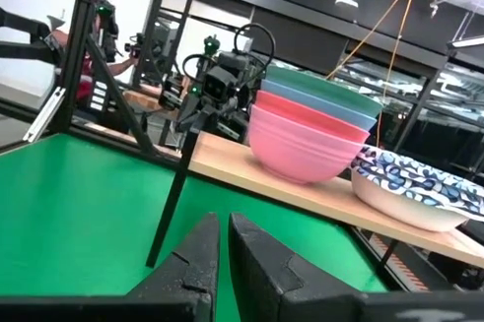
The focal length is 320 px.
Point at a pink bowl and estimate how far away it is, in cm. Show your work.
Pixel: (307, 156)
Endpoints: (249, 133), (343, 168)
Span in pixels = sqrt((343 - 249)^2 + (168 - 133)^2) = 100 px
Actual span: about 12.3 cm
Distance from the camera = focal length * actual span / span in pixels = 320 * 12.3 / 100 = 39.4 cm
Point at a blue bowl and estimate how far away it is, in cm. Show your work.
Pixel: (362, 121)
Endpoints: (262, 84), (373, 125)
Span in pixels = sqrt((373 - 262)^2 + (125 - 84)^2) = 118 px
Actual span: about 13.7 cm
Distance from the camera = focal length * actual span / span in pixels = 320 * 13.7 / 118 = 37.2 cm
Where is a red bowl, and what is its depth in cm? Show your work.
Pixel: (274, 103)
Endpoints: (257, 97), (365, 138)
Span in pixels = sqrt((365 - 257)^2 + (138 - 97)^2) = 116 px
Actual span: about 13.6 cm
Distance from the camera = focal length * actual span / span in pixels = 320 * 13.6 / 116 = 37.5 cm
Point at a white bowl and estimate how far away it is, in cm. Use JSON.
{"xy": [430, 218], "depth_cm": 36.7}
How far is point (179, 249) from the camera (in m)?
0.08
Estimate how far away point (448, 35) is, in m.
3.65
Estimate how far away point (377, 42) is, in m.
3.67
